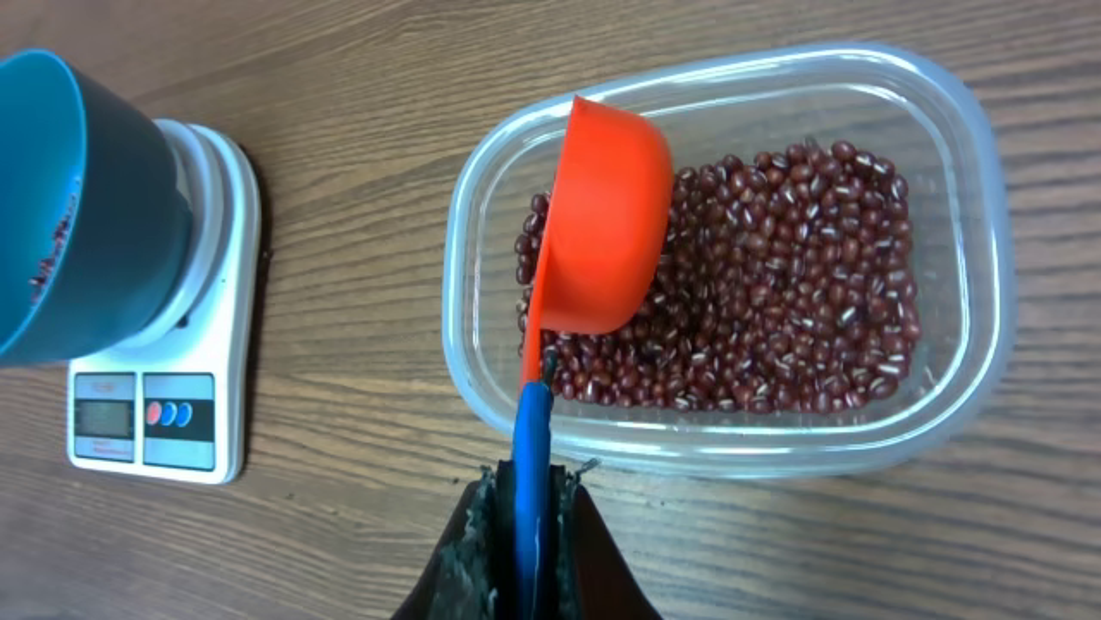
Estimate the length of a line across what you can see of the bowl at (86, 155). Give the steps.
Physical size: about 13.6 cm
Edge pixels: (95, 83), (95, 352)
Size in pixels = 352 - 83 = 269 px
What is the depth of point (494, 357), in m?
0.198
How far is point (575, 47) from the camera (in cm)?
27.6
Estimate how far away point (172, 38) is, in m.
0.430
